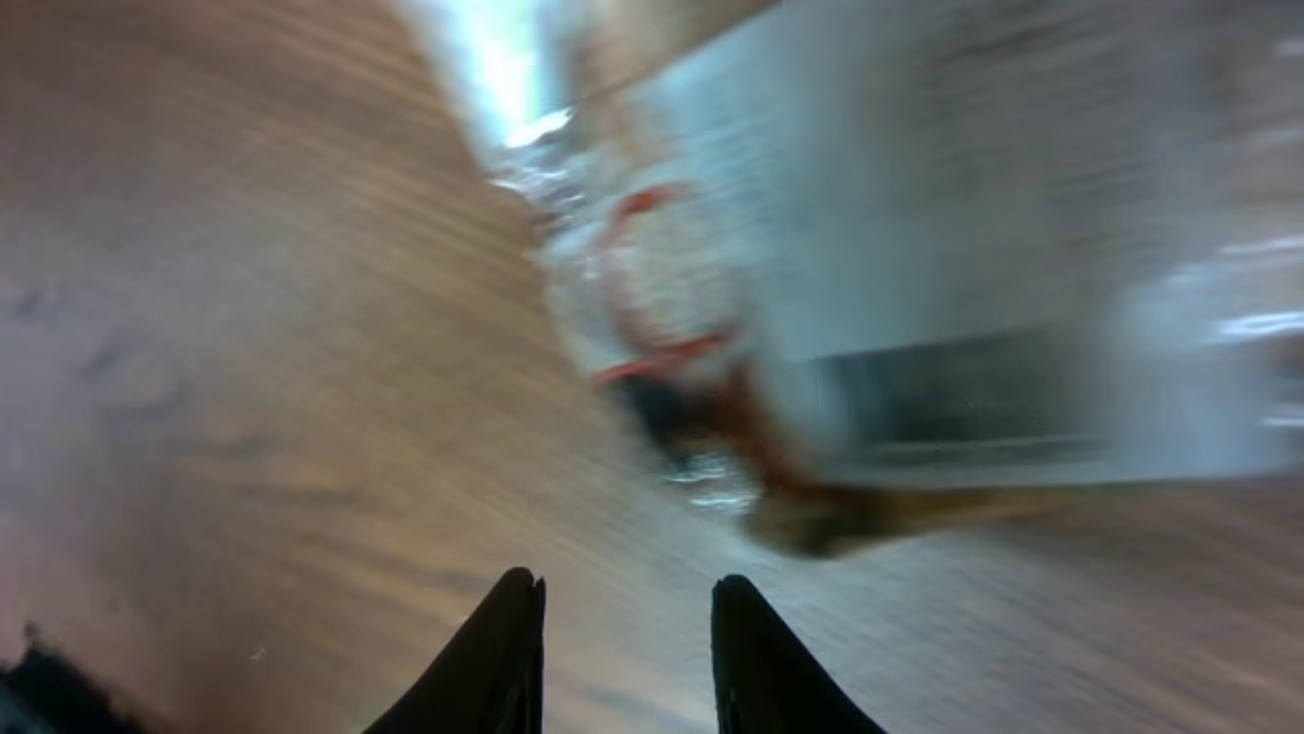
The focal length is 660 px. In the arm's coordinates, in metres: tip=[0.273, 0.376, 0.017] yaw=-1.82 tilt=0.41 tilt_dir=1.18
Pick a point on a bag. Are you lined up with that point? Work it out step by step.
Bag: at (919, 266)
Where the gripper would land: (704, 513)
Error right in the picture ~ 0.029 m
Error up in the picture ~ 0.047 m
Picture right, in the arm's axes = (cos(yaw), sin(yaw)) = (cos(-1.82), sin(-1.82)) = (-0.247, -0.969)
Picture up, in the arm's axes = (-sin(yaw), cos(yaw)) = (0.969, -0.247)
Move = error right * picture right + error up * picture up = 0.029 * (-0.247, -0.969) + 0.047 * (0.969, -0.247) = (0.038, -0.040) m
New position = tip + move = (0.273, 0.376) + (0.038, -0.040) = (0.311, 0.336) m
Length of the move = sqrt(0.038**2 + (-0.040)**2) = 0.055 m
Lined up (within 0.02 m)? 0.055 >= 0.02, so no
